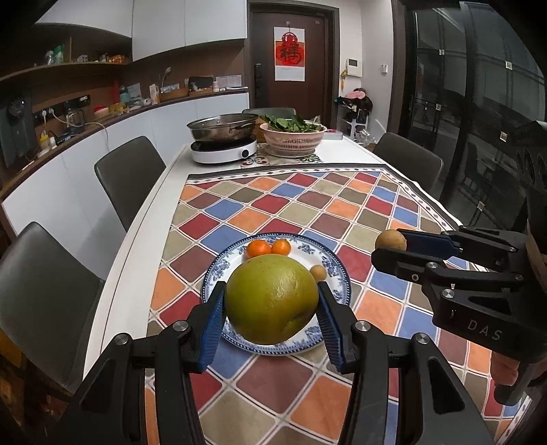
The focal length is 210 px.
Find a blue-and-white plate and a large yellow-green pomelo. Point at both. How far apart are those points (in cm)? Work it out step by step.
Blue-and-white plate: at (306, 251), depth ≈ 35.2 cm
Large yellow-green pomelo: at (272, 297), depth ≈ 8.8 cm
Offset across the image ≈ 6.0 cm
Depth offset = 35.2 - 8.8 = 26.4 cm
Straight-line distance = sqrt(offset across the image^2 + depth offset^2) = sqrt(6.0^2 + 26.4^2) = 27.1 cm
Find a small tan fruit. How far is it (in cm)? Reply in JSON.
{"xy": [390, 238], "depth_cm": 13.3}
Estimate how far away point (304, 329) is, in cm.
24.5
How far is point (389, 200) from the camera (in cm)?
50.3
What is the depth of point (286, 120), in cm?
78.0
